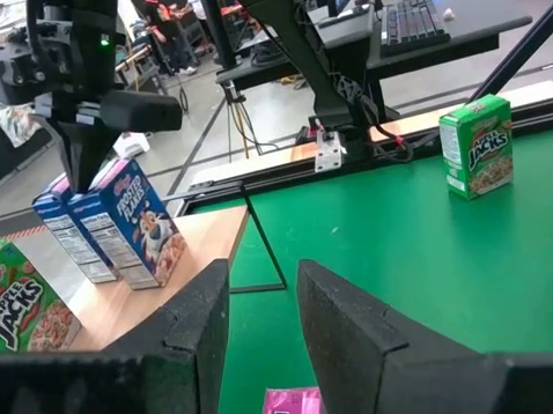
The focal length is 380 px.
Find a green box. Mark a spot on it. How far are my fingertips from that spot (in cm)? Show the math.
Where the fingertips would meet: pixel (264, 274), depth ~ 11.0 cm
Green box: pixel (477, 125), depth ~ 48.7 cm
Ahead = object depth - fingertip depth = 48.7 - 11.0 = 37.7 cm
Right of the fingertips ~ 31.4 cm
Down from the fingertips ~ -12.9 cm
Distance = sqrt(ahead**2 + right**2 + down**2) = sqrt(37.7**2 + 31.4**2 + (-12.9)**2) = 50.7 cm
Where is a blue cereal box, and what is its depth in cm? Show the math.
Pixel: (119, 212)
Opposite edges: (96, 177), (170, 273)
Apparent span = sqrt((170 - 96)**2 + (273 - 177)**2) = 121 px
Real span ~ 12.7 cm
Distance from the camera = focal length * real span / apparent span = 380 * 12.7 / 121 = 39.9 cm
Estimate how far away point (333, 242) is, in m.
0.570
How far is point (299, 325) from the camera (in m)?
0.471
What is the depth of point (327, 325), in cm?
8.0
